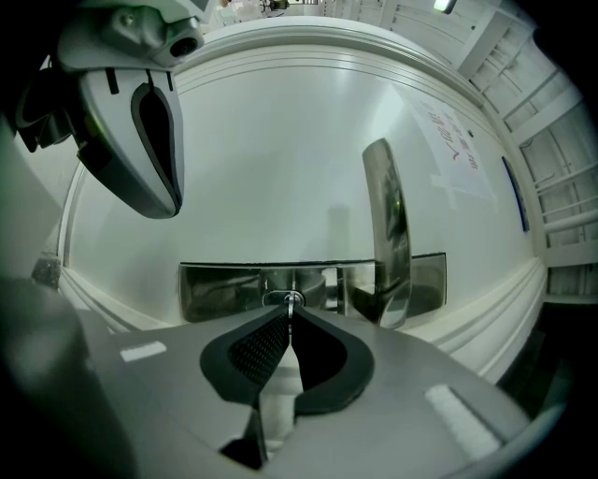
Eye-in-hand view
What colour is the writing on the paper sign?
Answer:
The writing on the sign is red.
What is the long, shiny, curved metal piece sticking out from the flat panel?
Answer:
A door handle
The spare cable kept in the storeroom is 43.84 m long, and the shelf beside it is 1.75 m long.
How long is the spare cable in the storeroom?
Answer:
The spare cable is 43.84 m long.
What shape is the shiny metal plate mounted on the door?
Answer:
A long rectangle
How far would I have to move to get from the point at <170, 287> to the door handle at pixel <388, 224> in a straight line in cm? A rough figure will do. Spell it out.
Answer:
twenty-four centimetres
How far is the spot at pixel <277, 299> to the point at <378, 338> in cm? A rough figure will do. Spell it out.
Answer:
nine centimetres
